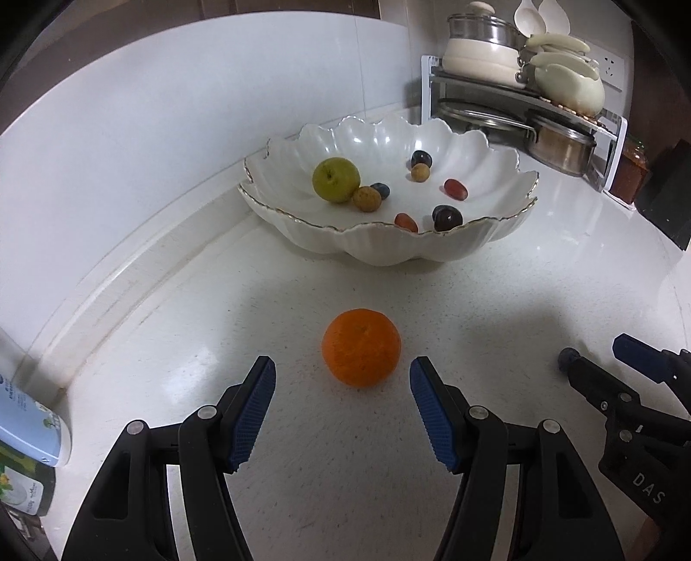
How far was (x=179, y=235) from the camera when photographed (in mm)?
233

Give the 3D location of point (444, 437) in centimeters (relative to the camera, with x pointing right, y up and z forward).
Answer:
(3.2, -4.5, 7.0)

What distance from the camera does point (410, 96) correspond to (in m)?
0.449

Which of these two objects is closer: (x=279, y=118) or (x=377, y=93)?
(x=279, y=118)

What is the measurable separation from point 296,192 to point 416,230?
13.5cm

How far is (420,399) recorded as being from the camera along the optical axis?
0.098 meters

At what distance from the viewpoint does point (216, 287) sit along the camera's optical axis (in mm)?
221

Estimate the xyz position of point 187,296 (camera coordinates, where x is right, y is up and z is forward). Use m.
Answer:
(-0.145, -0.003, 0.218)

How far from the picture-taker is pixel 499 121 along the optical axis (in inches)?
13.50

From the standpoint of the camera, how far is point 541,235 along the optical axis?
8.86 inches

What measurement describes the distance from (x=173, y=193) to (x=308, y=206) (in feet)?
0.476

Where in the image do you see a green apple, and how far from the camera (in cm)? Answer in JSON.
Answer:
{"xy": [336, 178], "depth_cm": 23.6}

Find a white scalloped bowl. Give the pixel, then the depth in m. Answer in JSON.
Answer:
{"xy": [475, 242], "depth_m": 0.157}

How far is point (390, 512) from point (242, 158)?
34.5 cm

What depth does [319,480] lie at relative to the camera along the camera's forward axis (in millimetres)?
118

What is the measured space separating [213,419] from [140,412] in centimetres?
14.8

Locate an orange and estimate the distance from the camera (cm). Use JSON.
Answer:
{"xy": [361, 346], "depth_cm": 13.4}

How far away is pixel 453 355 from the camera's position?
6.23 inches

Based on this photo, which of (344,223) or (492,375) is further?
(344,223)

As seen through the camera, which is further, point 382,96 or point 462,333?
point 382,96
